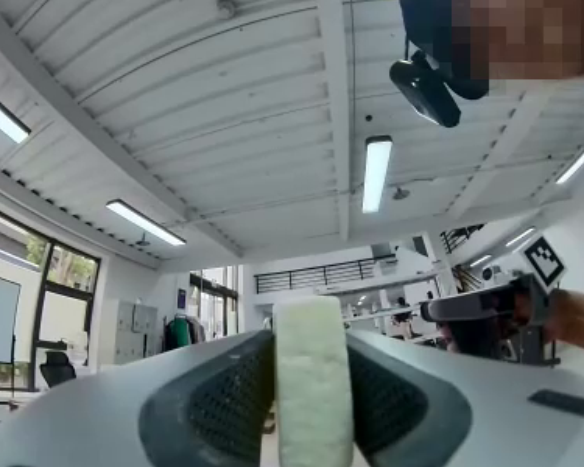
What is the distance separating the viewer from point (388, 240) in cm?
385.6

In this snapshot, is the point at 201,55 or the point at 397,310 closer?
the point at 201,55

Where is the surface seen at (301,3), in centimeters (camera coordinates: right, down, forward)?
(4.9, -130.4, 100.4)

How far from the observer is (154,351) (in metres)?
3.552

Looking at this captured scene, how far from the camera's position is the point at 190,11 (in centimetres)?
96.6

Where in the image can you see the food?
(312, 388)

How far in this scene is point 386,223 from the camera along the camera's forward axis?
3929 mm

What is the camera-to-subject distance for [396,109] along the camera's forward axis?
5.722ft

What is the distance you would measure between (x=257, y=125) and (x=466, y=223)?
3866 mm

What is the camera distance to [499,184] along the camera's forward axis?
2.944m

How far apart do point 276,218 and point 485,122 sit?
2831mm

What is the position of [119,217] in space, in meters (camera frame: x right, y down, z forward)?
(-2.443, -0.206, 2.917)

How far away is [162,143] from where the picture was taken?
186.3 cm

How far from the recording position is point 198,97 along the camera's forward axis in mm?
1514

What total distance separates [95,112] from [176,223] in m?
1.879

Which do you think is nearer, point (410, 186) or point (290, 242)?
point (410, 186)

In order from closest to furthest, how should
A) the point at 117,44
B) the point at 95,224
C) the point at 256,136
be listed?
1. the point at 117,44
2. the point at 256,136
3. the point at 95,224

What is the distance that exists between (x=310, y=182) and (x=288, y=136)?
76.2 centimetres
